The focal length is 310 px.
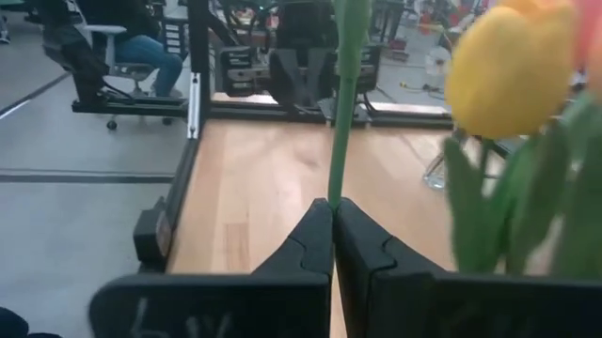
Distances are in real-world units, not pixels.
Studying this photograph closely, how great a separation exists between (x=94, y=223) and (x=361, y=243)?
5.584ft

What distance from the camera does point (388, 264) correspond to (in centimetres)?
6.2

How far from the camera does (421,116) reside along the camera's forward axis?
0.859m

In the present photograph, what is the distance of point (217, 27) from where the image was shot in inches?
24.67

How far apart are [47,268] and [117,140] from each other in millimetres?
1098

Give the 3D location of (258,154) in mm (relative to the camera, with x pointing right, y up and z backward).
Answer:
(-84, 27, -612)

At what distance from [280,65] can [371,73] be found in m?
0.111

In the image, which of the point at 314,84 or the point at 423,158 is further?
the point at 423,158

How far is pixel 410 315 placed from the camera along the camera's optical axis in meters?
0.046

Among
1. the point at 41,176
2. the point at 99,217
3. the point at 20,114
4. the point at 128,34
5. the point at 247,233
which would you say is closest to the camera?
the point at 247,233

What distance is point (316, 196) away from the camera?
0.516m

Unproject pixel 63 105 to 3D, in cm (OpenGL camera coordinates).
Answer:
(-192.9, 50.8, -246.2)

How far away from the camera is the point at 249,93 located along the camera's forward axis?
356mm

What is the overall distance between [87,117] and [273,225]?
2526 millimetres

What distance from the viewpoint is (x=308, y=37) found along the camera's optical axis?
0.334m

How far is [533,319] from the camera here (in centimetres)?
3.5

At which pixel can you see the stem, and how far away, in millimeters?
(343, 103), 98 millimeters

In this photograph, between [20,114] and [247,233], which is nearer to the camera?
[247,233]
